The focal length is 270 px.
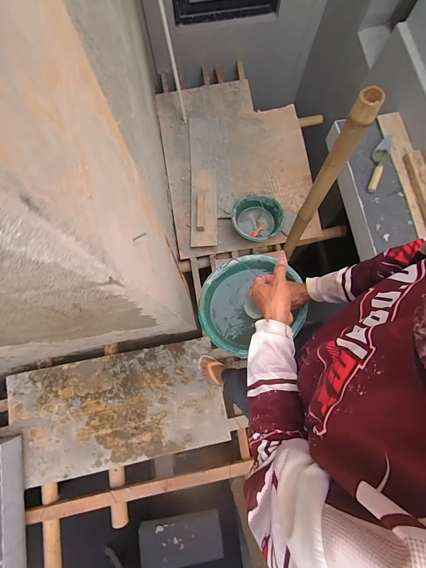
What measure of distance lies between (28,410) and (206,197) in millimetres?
1381

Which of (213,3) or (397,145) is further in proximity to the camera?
(213,3)

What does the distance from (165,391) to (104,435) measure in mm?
332

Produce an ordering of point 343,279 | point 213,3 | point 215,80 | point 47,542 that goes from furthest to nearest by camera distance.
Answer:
1. point 215,80
2. point 213,3
3. point 47,542
4. point 343,279

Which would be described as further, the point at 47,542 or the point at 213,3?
the point at 213,3

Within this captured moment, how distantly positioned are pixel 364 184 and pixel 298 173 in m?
0.57

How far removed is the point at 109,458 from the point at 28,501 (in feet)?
1.19

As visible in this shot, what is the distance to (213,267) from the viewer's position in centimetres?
156.6

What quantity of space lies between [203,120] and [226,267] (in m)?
1.40

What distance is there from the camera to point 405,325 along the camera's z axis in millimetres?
246

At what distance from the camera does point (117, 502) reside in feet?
3.87

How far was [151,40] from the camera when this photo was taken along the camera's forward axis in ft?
5.19

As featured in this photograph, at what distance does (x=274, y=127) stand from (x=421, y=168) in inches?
35.61

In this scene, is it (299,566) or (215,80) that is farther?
(215,80)

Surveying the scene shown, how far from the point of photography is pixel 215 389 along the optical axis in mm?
1315

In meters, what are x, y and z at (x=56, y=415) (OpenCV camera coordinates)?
(-0.724, 0.608, 1.267)

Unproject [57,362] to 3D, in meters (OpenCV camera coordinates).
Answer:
(-0.762, 0.384, 1.341)

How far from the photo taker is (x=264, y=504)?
294 mm

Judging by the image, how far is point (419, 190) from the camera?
1.13 metres

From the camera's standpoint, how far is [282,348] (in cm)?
44.2

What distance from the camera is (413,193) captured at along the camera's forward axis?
1.14 metres

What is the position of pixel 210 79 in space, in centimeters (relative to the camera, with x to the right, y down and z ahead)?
(-1.6, -139.4, 186.6)

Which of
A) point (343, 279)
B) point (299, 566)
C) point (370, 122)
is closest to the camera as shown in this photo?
point (299, 566)
